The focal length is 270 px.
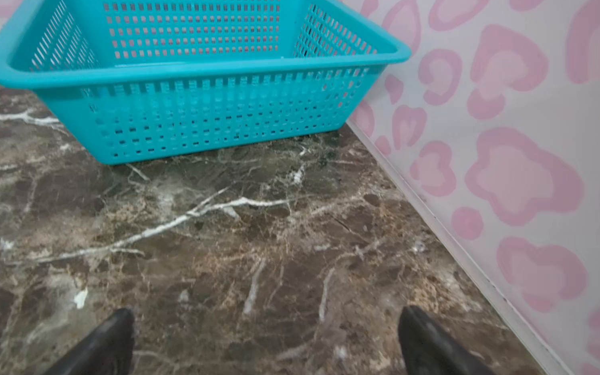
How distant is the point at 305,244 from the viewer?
0.235 m

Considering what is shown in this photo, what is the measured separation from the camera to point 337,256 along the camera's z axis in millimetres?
235

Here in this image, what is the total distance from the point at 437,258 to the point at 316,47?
0.977 ft

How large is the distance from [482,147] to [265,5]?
0.340 m

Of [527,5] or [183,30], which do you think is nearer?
[527,5]

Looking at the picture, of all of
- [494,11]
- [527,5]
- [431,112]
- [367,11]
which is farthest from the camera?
[367,11]

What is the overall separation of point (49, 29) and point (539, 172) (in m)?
0.458

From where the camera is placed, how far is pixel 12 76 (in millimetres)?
138

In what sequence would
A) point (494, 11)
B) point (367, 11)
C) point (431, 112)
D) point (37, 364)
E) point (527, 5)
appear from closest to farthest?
point (37, 364) → point (527, 5) → point (494, 11) → point (431, 112) → point (367, 11)

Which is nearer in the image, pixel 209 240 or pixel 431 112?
pixel 209 240

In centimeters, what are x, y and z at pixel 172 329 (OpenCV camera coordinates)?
(-8.4, 8.6, 17.3)

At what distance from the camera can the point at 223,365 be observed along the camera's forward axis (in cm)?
16.9

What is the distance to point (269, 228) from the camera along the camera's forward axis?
23.8cm

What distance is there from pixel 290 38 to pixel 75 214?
382mm

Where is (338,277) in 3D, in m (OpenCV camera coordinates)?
(0.028, 0.065, 0.224)

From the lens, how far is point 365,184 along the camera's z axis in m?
0.298

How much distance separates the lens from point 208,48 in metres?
0.391

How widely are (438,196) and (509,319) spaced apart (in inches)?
5.78

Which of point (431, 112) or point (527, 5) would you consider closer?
point (527, 5)

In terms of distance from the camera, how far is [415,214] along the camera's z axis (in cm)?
28.5

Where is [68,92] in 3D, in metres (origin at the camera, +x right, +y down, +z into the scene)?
(-0.158, -0.061, 0.162)

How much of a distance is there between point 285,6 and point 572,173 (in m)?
0.385

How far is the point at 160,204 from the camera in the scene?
0.229 metres
